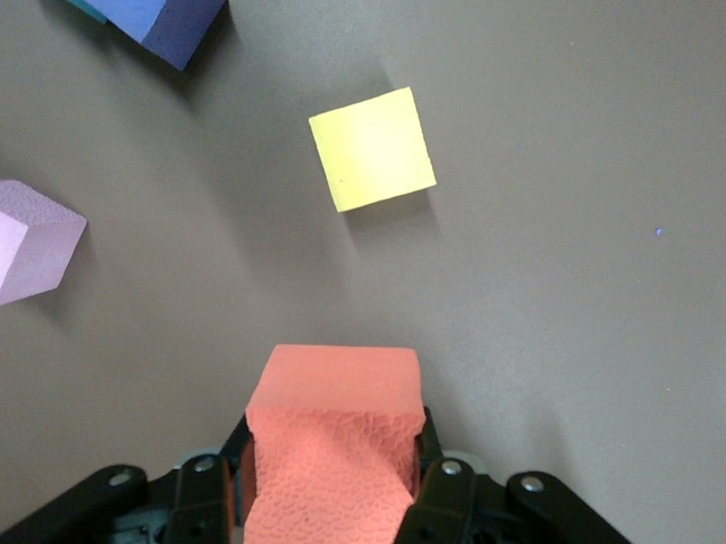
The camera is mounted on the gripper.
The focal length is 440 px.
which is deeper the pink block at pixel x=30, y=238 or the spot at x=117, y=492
The pink block at pixel x=30, y=238
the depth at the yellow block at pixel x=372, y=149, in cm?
About 26.3 cm
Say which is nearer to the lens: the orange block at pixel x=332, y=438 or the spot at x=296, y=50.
The orange block at pixel x=332, y=438
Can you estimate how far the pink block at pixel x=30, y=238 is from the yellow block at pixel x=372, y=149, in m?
About 0.231 m
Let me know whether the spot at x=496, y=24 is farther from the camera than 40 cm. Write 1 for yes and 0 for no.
0
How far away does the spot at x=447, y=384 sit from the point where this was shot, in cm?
About 35.4 cm
